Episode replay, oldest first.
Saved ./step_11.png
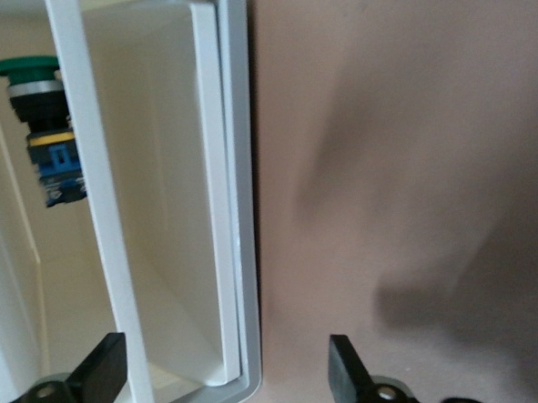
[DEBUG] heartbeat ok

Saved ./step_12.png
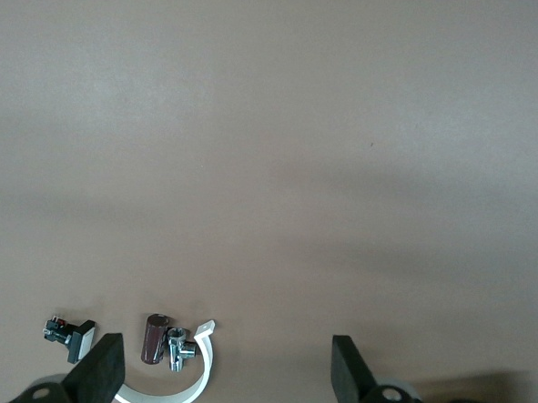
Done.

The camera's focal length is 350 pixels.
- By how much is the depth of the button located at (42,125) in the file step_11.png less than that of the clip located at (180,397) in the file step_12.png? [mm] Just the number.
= 319
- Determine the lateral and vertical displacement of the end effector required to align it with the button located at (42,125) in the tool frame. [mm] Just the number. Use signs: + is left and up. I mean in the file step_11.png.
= [99, 110]
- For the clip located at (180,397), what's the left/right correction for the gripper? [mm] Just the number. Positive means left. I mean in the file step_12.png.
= 89
